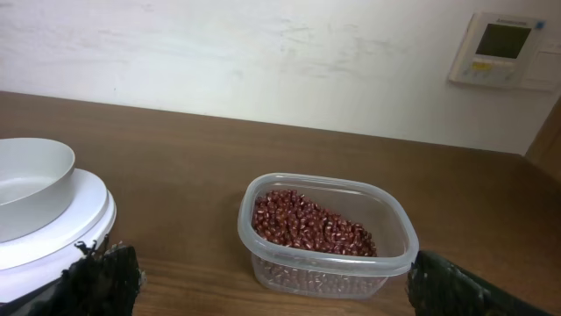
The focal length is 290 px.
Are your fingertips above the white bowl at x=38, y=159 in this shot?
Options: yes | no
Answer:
no
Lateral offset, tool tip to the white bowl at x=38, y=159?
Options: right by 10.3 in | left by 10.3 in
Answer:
left by 10.3 in
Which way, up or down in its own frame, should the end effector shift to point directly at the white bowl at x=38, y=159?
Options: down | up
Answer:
down
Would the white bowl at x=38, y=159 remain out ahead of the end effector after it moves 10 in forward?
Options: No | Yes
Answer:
No
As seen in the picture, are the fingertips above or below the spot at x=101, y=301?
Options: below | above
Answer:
above
